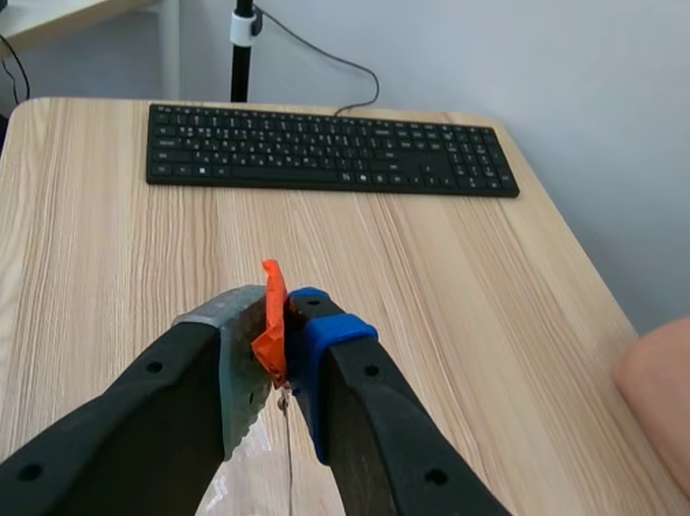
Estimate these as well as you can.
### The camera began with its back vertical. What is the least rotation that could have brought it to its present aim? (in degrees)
Approximately 46°

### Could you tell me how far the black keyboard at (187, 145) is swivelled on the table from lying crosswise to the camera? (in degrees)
Approximately 10°

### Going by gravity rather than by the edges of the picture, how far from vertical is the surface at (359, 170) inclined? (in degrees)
Approximately 85°

